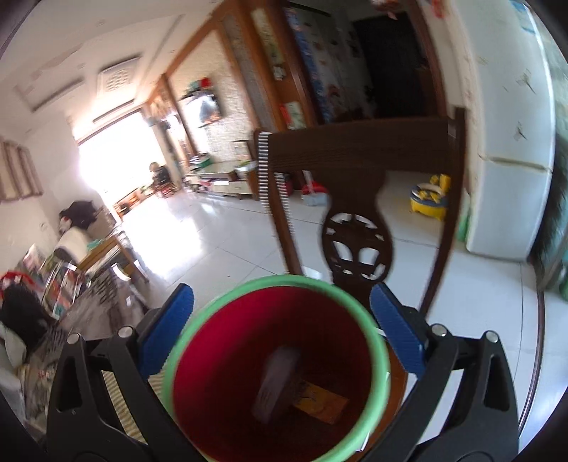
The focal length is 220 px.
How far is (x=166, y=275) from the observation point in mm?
1859

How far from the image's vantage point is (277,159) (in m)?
0.431

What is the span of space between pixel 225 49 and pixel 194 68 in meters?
0.925

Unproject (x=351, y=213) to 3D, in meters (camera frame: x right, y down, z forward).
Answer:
(0.128, -0.018, 0.395)

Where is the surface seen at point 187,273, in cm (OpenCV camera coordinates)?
(-83.5, 44.6, 176.9)

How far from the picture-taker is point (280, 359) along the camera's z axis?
0.282m

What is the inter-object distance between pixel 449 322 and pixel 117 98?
511.8 cm

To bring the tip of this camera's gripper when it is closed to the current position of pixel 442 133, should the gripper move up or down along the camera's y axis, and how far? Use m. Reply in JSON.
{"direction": "up", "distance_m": 0.158}

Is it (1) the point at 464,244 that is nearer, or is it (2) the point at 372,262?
(2) the point at 372,262

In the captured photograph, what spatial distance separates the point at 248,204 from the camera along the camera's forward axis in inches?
100.71

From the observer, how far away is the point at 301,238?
1.691 m

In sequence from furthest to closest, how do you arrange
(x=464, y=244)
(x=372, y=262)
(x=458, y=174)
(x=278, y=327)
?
(x=464, y=244) > (x=372, y=262) > (x=278, y=327) > (x=458, y=174)

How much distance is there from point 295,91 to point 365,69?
182.3 centimetres

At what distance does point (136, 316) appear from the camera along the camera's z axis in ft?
1.242

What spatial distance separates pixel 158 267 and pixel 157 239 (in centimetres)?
73.1

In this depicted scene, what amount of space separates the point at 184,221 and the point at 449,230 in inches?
119.52

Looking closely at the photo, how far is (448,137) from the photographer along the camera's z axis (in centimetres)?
21.4

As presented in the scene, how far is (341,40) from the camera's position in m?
2.080

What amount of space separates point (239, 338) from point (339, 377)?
16.6 cm

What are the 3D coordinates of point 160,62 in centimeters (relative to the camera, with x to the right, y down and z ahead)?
(-192.9, -254.2, 235.8)

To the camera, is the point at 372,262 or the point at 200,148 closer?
the point at 372,262

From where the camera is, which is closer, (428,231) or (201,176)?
(428,231)

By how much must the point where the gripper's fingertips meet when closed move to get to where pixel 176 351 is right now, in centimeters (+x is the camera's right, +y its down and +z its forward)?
(-13.3, 12.4, 8.6)

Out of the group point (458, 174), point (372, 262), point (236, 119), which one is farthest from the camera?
point (236, 119)

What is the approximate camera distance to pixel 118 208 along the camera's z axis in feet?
13.089

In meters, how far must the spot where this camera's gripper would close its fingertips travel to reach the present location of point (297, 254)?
0.420

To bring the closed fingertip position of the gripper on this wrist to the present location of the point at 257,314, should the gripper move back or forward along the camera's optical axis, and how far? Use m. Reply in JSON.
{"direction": "forward", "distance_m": 0.155}
